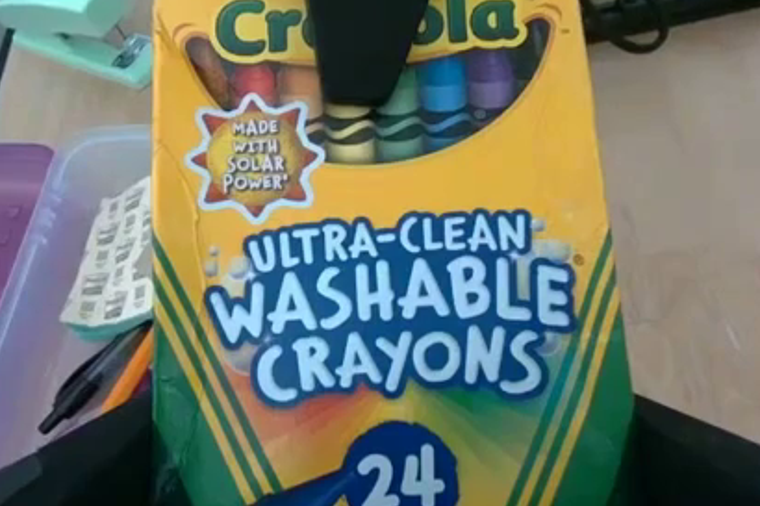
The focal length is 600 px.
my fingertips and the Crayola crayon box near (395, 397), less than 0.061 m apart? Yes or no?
yes
